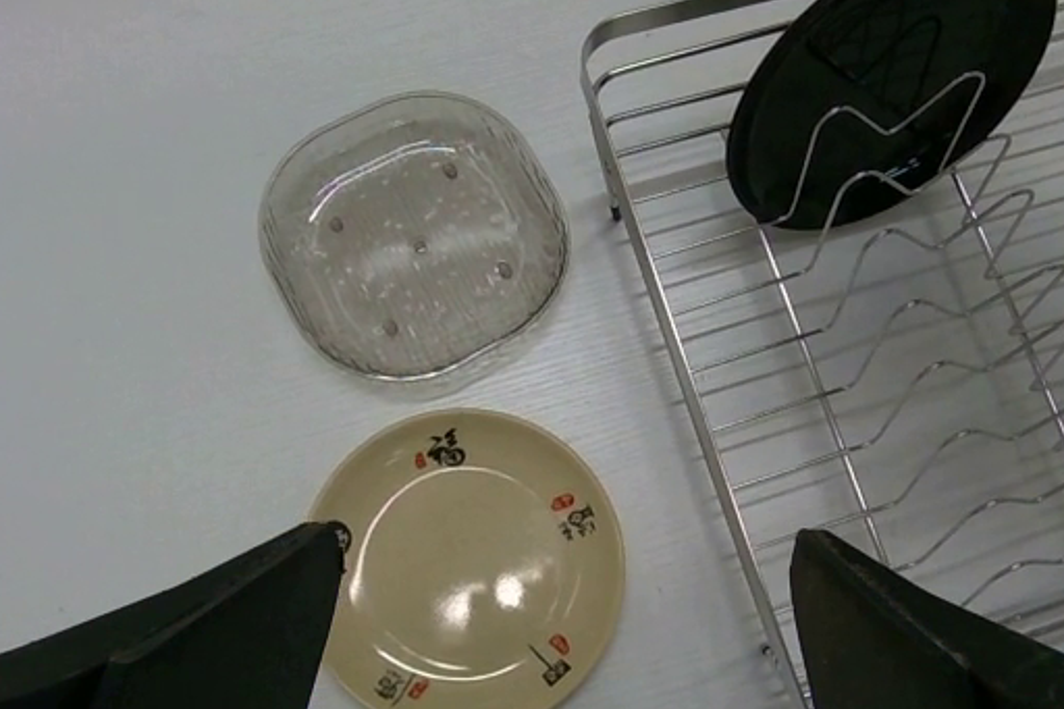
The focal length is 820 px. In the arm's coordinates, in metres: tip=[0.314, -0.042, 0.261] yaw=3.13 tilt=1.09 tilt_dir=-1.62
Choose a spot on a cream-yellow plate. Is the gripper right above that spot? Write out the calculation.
Cream-yellow plate: pixel (483, 587)
Spot straight below the gripper: (544, 594)
Error right in the image ~ -0.029 m
Error up in the image ~ 0.004 m
Image right, in the arm's axes = (cos(yaw), sin(yaw)) = (cos(3.13), sin(3.13)) = (-1.000, 0.012)
Image up, in the arm's axes = (-sin(yaw), cos(yaw)) = (-0.012, -1.000)
Move = error right * image right + error up * image up = -0.029 * (-1.000, 0.012) + 0.004 * (-0.012, -1.000) = (0.029, -0.004) m
New position = tip + move = (0.314, -0.042) + (0.029, -0.004) = (0.343, -0.046) m
Distance to move = sqrt(0.029**2 + (-0.004)**2) = 0.029 m
Lined up (within 0.02 m)? 0.029 >= 0.02, so no
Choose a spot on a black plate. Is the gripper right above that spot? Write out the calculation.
Black plate: pixel (925, 15)
Spot straight below the gripper: (544, 594)
Error right in the image ~ 0.147 m
Error up in the image ~ 0.223 m
Image right, in the arm's axes = (cos(yaw), sin(yaw)) = (cos(3.13), sin(3.13)) = (-1.000, 0.012)
Image up, in the arm's axes = (-sin(yaw), cos(yaw)) = (-0.012, -1.000)
Move = error right * image right + error up * image up = 0.147 * (-1.000, 0.012) + 0.223 * (-0.012, -1.000) = (-0.150, -0.221) m
New position = tip + move = (0.314, -0.042) + (-0.150, -0.221) = (0.164, -0.263) m
Distance to move = sqrt((-0.150)**2 + (-0.221)**2) = 0.267 m
Lined up (within 0.02 m)? 0.267 >= 0.02, so no
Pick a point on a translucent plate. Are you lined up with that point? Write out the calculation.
Translucent plate: pixel (412, 223)
Spot straight below the gripper: (544, 594)
Error right in the image ~ -0.070 m
Error up in the image ~ 0.189 m
Image right, in the arm's axes = (cos(yaw), sin(yaw)) = (cos(3.13), sin(3.13)) = (-1.000, 0.012)
Image up, in the arm's axes = (-sin(yaw), cos(yaw)) = (-0.012, -1.000)
Move = error right * image right + error up * image up = -0.070 * (-1.000, 0.012) + 0.189 * (-0.012, -1.000) = (0.068, -0.190) m
New position = tip + move = (0.314, -0.042) + (0.068, -0.190) = (0.382, -0.232) m
Distance to move = sqrt(0.068**2 + (-0.190)**2) = 0.202 m
Lined up (within 0.02 m)? 0.202 >= 0.02, so no
